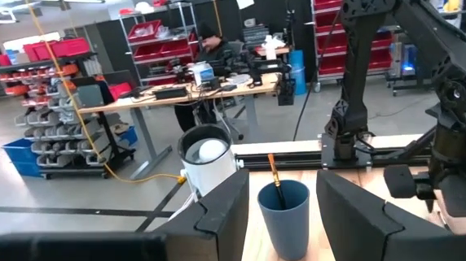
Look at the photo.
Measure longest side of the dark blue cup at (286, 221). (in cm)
13.2 cm
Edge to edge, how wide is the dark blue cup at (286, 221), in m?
0.070 m
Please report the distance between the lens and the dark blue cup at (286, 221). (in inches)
15.8 in
